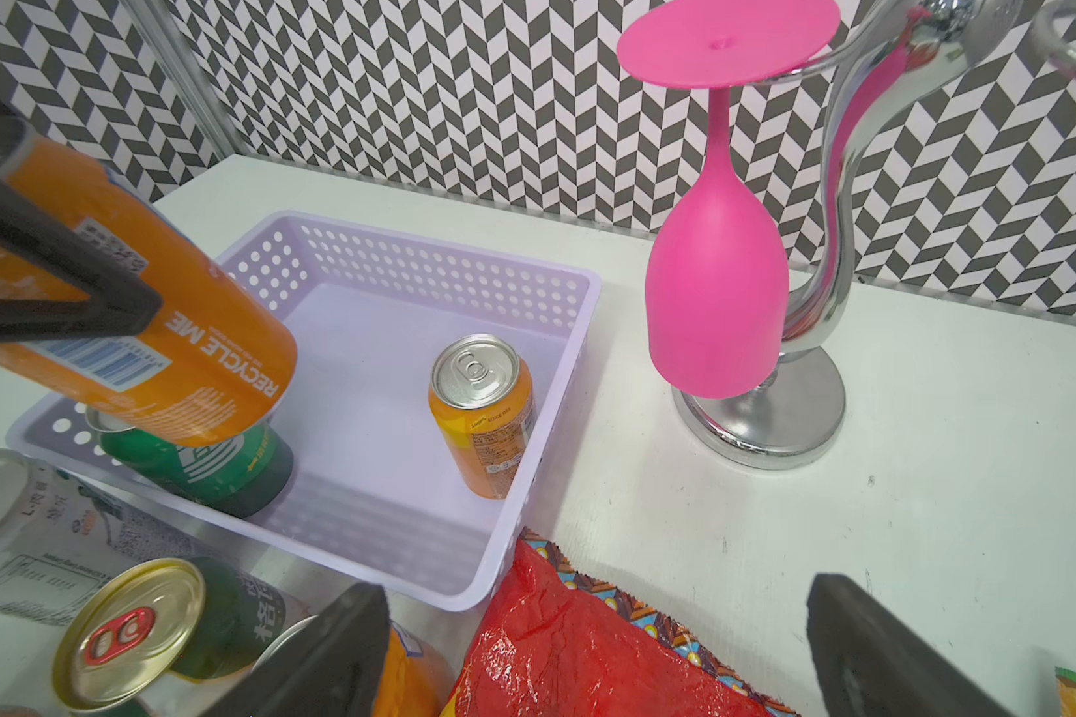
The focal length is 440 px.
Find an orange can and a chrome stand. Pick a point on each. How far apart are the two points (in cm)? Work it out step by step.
Orange can: pixel (483, 381), depth ≈ 27.2 cm
Chrome stand: pixel (770, 427), depth ≈ 34.9 cm
Gap in the image plane ≈ 21.8 cm
Depth gap = 34.9 − 27.2 = 7.7 cm
Distance = √(gap in the image plane² + depth gap²) = √(21.8² + 7.7²) = 23.1 cm
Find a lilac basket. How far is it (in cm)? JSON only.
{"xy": [375, 297], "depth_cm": 45.2}
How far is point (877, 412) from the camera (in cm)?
38.2
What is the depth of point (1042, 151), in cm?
36.4
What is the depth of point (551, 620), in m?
0.249
